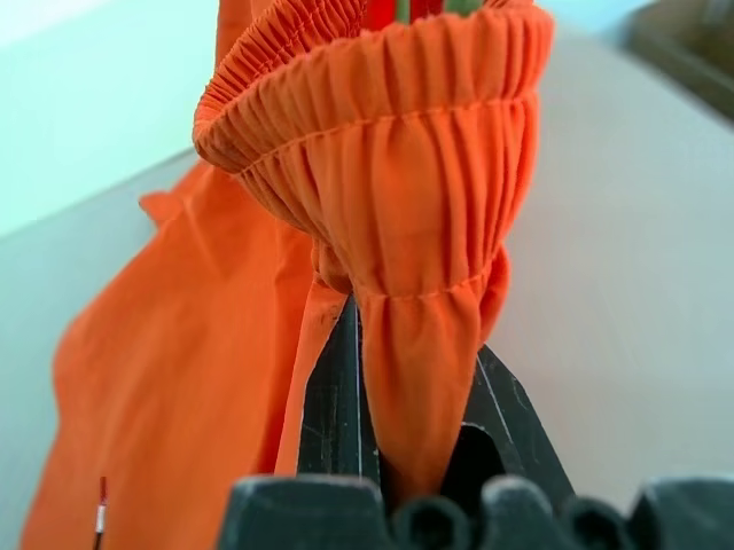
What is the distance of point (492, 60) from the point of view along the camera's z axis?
6.1 centimetres

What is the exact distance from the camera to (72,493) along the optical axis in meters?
0.229

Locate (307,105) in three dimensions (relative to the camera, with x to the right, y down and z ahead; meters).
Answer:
(-0.008, -0.024, 0.064)

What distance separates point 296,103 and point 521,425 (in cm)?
5.4

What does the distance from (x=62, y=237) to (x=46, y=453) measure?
18.8 cm

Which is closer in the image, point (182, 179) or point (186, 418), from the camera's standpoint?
point (186, 418)

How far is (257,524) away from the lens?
0.045 meters

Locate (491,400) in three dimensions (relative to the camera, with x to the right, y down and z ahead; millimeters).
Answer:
(18, 18, 63)

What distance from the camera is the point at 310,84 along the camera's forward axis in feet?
0.205

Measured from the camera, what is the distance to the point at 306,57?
0.062m

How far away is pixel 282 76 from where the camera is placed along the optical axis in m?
0.064

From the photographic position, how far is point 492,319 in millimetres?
71

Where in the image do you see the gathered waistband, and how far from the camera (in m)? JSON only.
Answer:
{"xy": [390, 148], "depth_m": 0.062}

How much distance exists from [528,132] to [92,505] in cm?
25.8

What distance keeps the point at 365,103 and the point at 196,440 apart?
20.7 centimetres

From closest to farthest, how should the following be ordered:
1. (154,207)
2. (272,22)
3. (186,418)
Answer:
(272,22) → (186,418) → (154,207)

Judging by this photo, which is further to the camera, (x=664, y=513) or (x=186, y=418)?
(x=186, y=418)

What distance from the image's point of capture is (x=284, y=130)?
6.6 centimetres
